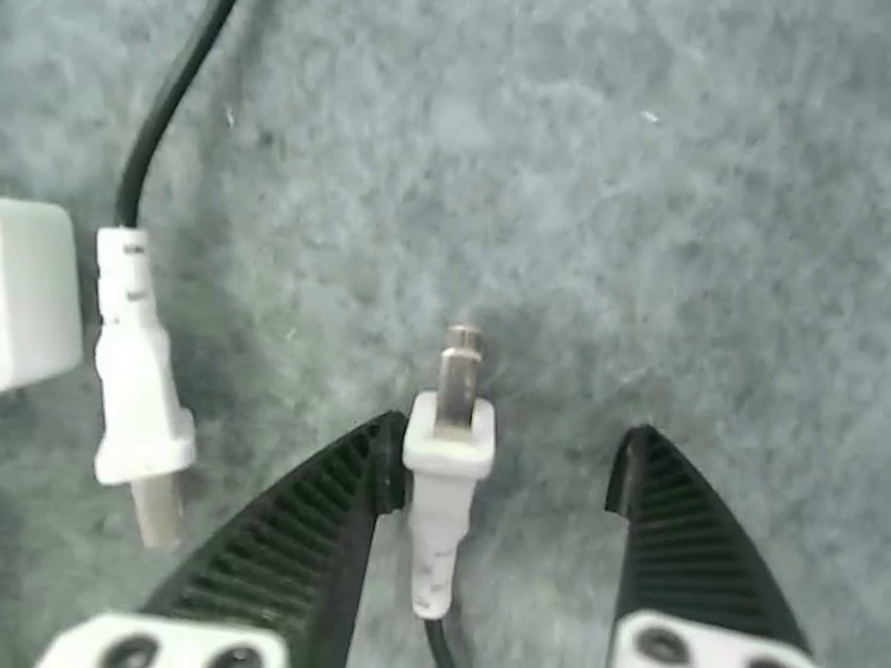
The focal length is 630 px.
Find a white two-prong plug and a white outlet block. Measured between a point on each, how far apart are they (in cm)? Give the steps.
White two-prong plug: at (446, 446), depth: about 10.2 cm
White outlet block: at (31, 308), depth: about 10.0 cm
Difference in the image plane: about 6.9 cm
Depth difference = 10.2 - 10.0 = 0.2 cm
Total distance = sqrt(difference in the image plane^2 + depth difference^2) = sqrt(6.9^2 + 0.2^2) = 6.9 cm
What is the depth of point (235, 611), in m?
0.08
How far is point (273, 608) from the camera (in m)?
0.08
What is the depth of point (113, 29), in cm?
11.4
